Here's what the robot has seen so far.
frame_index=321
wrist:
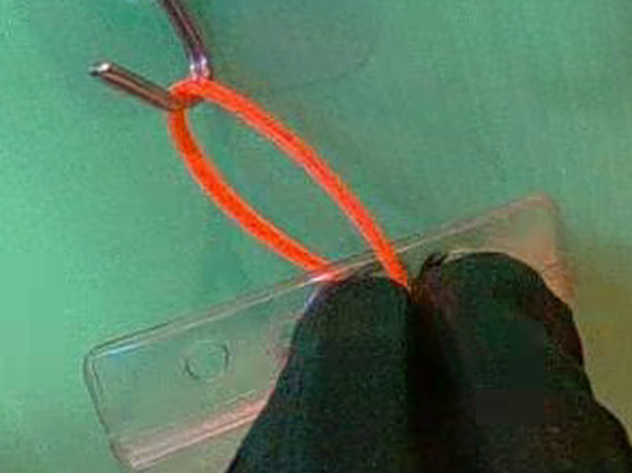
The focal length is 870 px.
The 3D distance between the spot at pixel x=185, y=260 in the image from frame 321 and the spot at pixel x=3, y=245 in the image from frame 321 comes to four centimetres.
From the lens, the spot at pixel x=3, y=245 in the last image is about fifteen centimetres away.
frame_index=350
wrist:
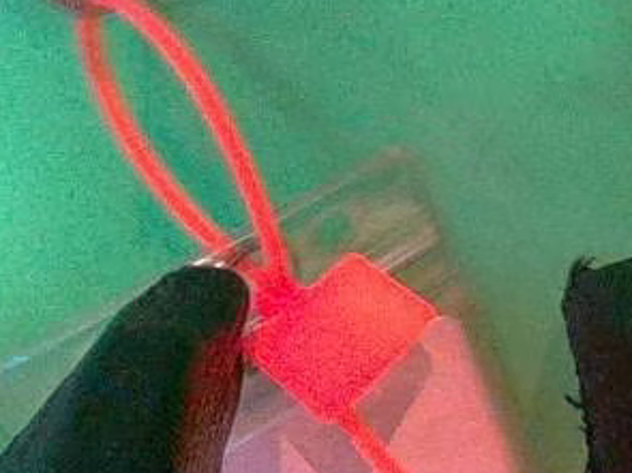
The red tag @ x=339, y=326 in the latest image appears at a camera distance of eleven centimetres.
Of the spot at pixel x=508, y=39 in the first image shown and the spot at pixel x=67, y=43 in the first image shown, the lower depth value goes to the spot at pixel x=508, y=39 in the first image shown.
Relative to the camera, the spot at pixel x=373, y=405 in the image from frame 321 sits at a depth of seven centimetres.
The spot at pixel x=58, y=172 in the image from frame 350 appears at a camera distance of thirteen centimetres.
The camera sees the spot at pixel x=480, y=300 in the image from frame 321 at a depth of ten centimetres.
